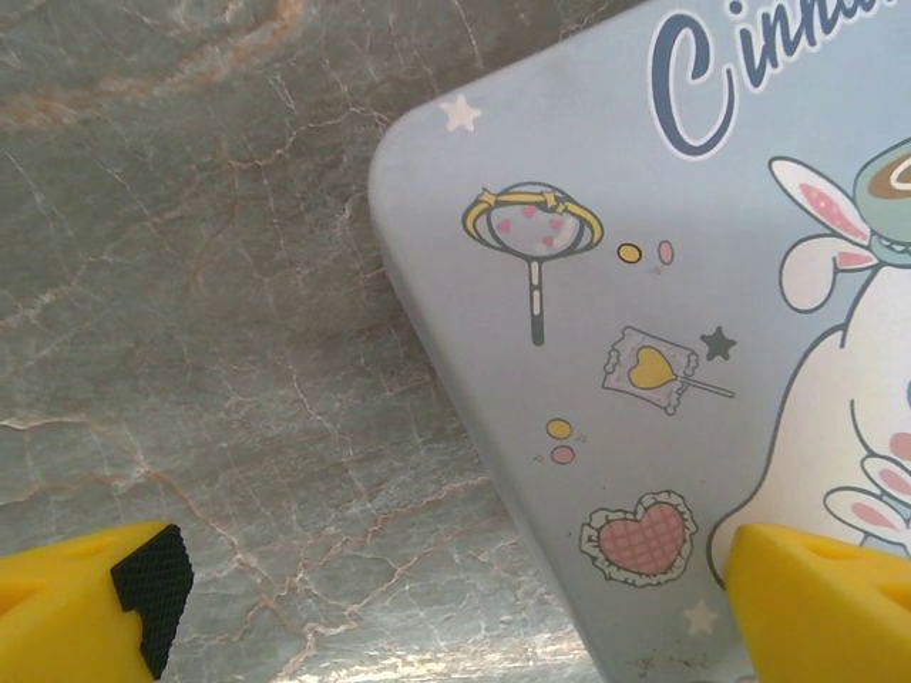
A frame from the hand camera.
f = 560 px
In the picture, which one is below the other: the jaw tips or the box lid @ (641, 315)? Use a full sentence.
In the picture, the jaw tips are below the box lid @ (641, 315).
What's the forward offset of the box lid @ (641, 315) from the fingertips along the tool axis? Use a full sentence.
The box lid @ (641, 315) lies ahead of the gripper tips, along the gripper axis, by 0.016 m.
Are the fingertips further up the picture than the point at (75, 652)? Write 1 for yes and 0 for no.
1.
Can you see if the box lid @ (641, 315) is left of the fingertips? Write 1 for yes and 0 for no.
0
